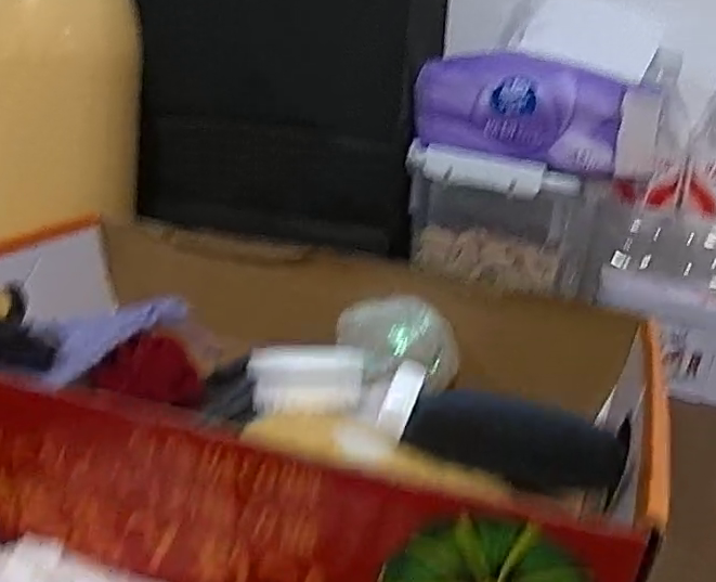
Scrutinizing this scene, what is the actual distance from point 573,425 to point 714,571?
0.115 meters

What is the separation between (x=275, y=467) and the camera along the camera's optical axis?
0.694 ft

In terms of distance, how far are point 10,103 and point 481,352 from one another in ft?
1.058

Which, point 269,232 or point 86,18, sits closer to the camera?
point 86,18

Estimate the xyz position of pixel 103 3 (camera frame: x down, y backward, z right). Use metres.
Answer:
(-0.192, -0.483, -0.161)

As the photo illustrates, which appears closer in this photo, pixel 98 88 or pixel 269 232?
pixel 98 88

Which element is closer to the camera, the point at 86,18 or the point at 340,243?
the point at 86,18

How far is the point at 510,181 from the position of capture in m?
0.490

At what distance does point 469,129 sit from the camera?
0.507 metres

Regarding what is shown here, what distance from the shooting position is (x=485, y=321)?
0.420 metres

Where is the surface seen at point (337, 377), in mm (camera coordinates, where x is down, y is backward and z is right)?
(30, -275, -7)

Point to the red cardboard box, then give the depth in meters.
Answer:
[246, 520], 0.219 meters

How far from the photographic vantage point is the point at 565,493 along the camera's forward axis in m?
0.246

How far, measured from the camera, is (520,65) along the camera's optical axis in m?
0.493

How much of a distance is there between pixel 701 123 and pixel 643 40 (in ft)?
0.316

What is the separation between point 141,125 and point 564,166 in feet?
1.064

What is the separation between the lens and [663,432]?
245 mm

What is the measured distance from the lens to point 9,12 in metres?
0.452
